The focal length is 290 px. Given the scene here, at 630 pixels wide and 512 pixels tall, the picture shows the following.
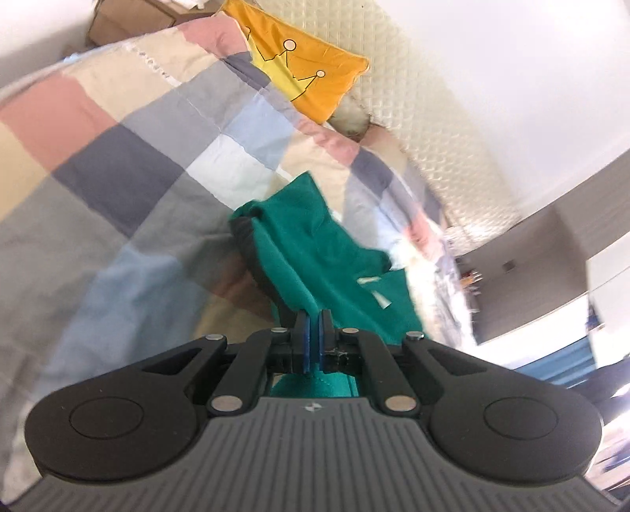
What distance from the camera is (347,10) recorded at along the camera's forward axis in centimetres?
92.2

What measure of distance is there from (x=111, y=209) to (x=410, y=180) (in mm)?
1183

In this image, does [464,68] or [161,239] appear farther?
[464,68]

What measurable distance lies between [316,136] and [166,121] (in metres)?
0.543

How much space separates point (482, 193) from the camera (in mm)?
1397

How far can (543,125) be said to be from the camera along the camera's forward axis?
1120 mm

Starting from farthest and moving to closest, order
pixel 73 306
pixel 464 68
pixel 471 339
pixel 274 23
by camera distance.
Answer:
pixel 471 339, pixel 464 68, pixel 274 23, pixel 73 306

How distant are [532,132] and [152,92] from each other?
1669 millimetres

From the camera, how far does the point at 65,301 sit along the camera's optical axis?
0.821ft

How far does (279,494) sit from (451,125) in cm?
146.6

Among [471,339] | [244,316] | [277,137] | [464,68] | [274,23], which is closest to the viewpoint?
[244,316]

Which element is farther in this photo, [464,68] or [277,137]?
[464,68]

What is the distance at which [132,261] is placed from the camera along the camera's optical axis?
13.54 inches

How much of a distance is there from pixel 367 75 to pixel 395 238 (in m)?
0.705

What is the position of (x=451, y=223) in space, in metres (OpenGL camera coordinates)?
(0.755, 0.133, -1.526)

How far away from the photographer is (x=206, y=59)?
70.2 cm

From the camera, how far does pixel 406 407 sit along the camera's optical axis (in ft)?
0.192

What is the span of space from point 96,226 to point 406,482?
43.4 cm

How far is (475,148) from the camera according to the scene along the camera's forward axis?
125.6 centimetres

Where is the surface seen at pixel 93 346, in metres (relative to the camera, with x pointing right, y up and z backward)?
(-0.255, -0.115, -0.254)

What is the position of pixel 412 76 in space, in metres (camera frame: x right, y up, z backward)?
(0.420, 0.741, -1.081)

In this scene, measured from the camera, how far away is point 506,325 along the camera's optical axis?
156.8cm

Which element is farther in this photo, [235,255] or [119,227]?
[235,255]
